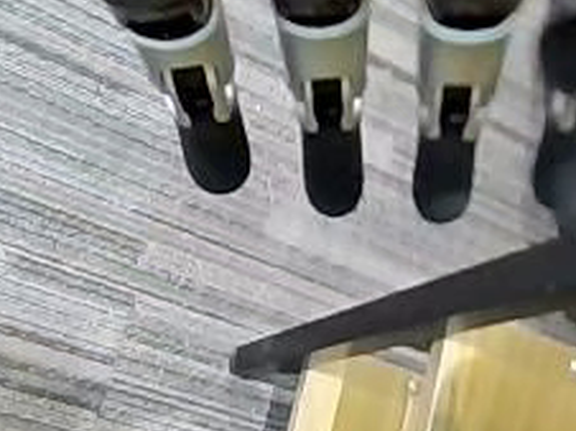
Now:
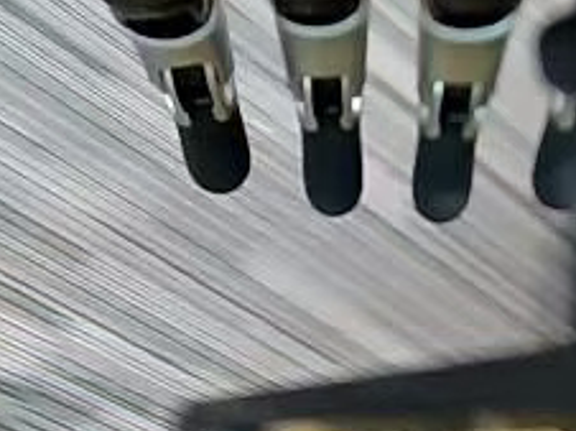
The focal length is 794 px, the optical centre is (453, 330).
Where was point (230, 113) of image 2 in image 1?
on the gripper
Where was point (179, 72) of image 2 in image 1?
on the gripper
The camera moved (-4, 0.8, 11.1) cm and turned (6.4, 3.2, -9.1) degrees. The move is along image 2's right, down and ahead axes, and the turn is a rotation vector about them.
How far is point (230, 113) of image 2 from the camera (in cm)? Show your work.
Match in image 1: it moves with the camera, so can't triangulate
Estimated depth ~ 16.8 cm
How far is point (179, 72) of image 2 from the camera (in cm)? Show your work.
Match in image 1: it moves with the camera, so can't triangulate
Estimated depth ~ 14.8 cm
